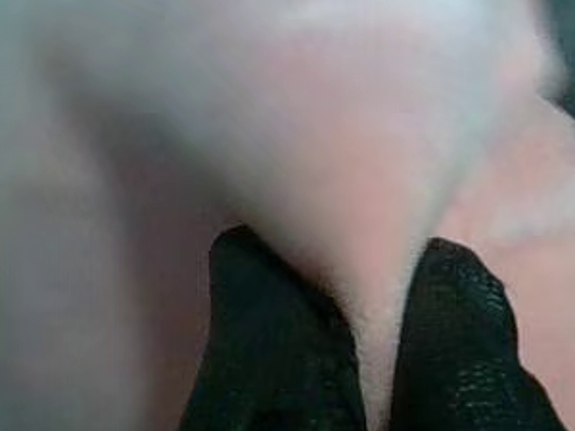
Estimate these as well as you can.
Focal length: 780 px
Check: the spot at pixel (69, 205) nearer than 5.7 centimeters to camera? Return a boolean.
False
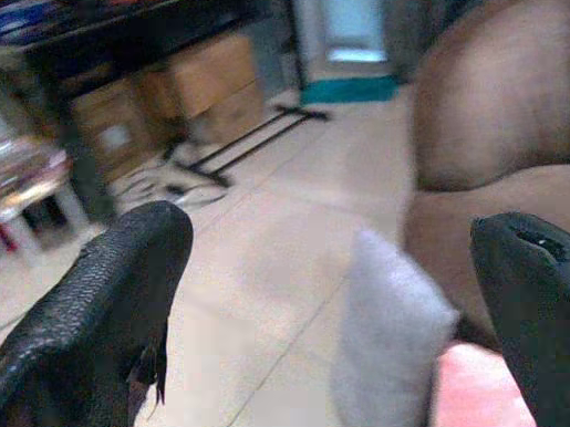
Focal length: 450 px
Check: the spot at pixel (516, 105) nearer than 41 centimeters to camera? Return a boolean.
False
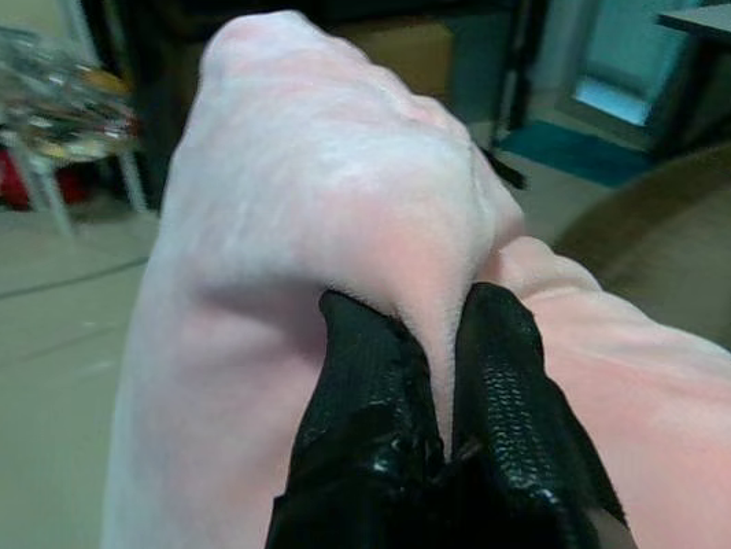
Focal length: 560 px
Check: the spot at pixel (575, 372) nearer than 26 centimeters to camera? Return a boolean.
True
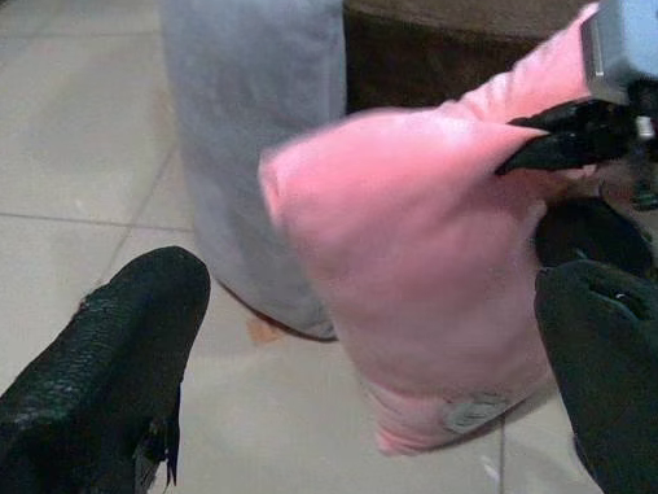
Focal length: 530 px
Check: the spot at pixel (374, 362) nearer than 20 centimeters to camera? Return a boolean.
False
